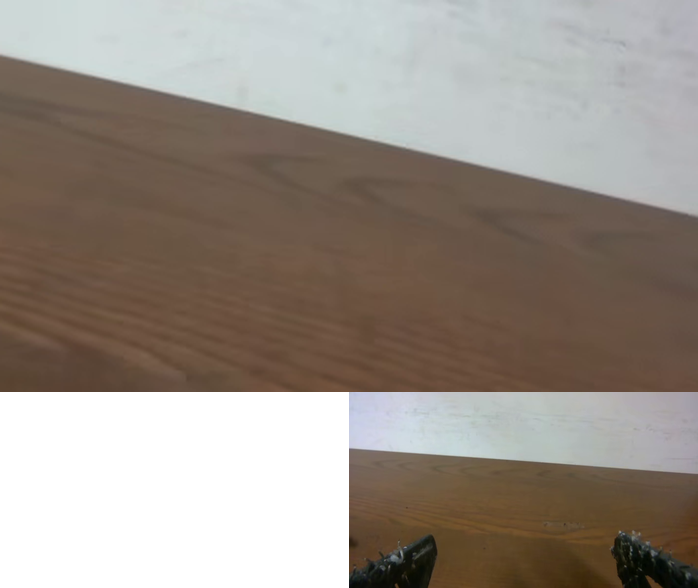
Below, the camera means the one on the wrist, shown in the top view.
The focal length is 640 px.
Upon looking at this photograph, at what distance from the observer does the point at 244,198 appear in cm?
47.2

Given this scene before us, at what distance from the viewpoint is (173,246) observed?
39.7 cm

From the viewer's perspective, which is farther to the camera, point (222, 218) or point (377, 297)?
point (222, 218)

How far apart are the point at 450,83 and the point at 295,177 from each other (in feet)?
0.568

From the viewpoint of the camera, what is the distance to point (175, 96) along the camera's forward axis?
59.1cm

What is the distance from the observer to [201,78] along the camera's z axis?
0.584 metres

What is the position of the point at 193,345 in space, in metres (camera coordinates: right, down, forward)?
(-0.083, 0.080, 0.328)

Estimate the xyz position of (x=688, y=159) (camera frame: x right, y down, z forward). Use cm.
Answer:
(30.5, -3.2, 62.9)

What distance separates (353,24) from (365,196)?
0.509 feet

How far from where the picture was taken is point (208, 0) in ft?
1.809

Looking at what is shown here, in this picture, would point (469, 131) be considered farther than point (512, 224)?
Yes

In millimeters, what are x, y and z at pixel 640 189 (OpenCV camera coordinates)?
(269, -5, 642)

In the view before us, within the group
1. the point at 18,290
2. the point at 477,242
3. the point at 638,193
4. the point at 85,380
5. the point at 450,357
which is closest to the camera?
the point at 85,380

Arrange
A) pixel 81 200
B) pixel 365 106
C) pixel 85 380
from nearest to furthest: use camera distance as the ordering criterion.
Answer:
pixel 85 380, pixel 81 200, pixel 365 106

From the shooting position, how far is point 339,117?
1.980 feet

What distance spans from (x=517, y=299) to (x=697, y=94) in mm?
281

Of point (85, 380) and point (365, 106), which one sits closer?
point (85, 380)

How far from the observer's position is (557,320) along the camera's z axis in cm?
44.7

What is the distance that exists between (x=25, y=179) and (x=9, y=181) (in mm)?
12

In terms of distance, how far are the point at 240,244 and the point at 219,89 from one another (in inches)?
8.64

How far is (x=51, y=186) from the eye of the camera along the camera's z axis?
41.5cm

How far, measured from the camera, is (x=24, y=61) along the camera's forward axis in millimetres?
573

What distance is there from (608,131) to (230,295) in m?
0.403
